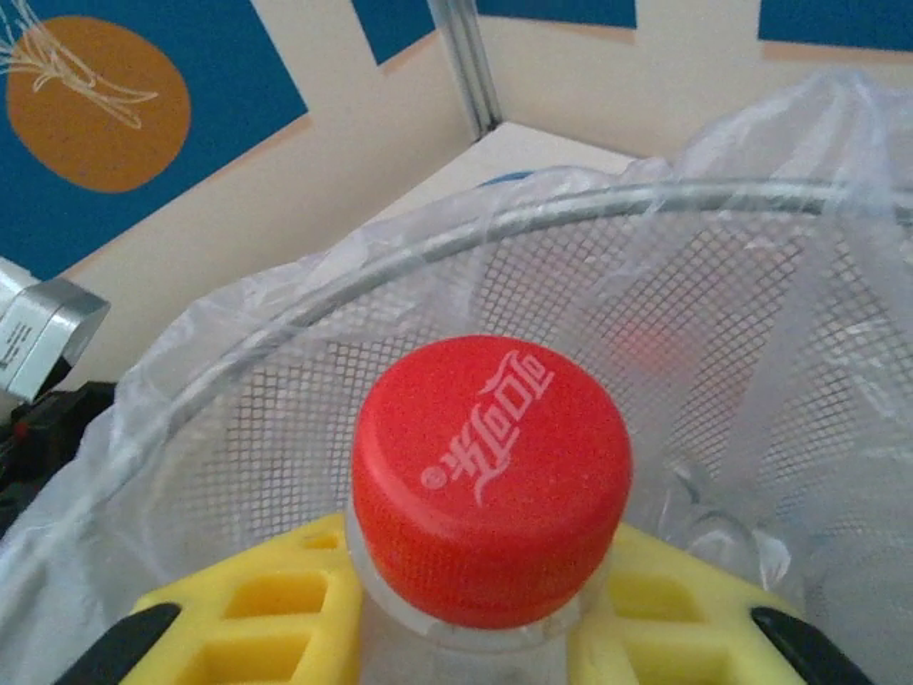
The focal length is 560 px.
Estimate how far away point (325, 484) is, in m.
0.156
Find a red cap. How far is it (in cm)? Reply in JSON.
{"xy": [492, 457], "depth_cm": 5.7}
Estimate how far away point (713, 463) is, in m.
0.184
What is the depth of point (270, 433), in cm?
14.7
